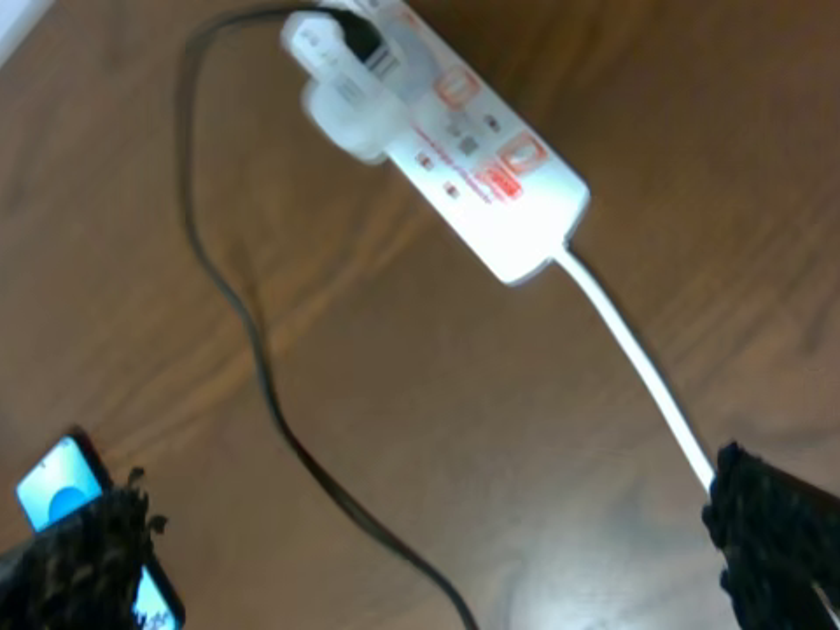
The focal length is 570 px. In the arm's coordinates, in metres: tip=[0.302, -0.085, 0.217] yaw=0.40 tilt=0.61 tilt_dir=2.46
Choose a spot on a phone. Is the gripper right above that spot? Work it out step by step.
Phone: pixel (65, 482)
Where the gripper would land: (534, 419)
Offset right in the picture ≈ -0.324 m
Offset up in the picture ≈ -0.056 m
Picture right, in the arm's axes = (cos(yaw), sin(yaw)) = (cos(0.40), sin(0.40)) = (0.921, 0.389)
Picture up, in the arm's axes = (-sin(yaw), cos(yaw)) = (-0.389, 0.921)
Move = offset right × picture right + offset up × picture up = -0.324 × (0.921, 0.389) + (-0.056) × (-0.389, 0.921) = (-0.277, -0.178) m
Target = tip + move = (0.302, -0.085) + (-0.277, -0.178) = (0.025, -0.263) m
Distance to move = √((-0.277)² + (-0.178)²) = 0.329 m
Lined up (within 0.02 m)? 0.329 ≥ 0.02, so no
